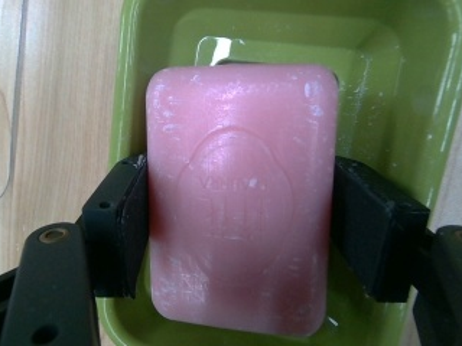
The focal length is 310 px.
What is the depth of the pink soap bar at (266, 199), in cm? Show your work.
Actual size ≈ 4.7 cm
Edges: (150, 199), (329, 199)
Apparent size = 329 - 150 = 179 px
Depth = focal length * actual size / apparent size = 310 * 4.7 / 179 = 8.1 cm
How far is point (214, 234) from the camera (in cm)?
8.3
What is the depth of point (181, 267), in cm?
8.6
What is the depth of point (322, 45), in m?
0.107
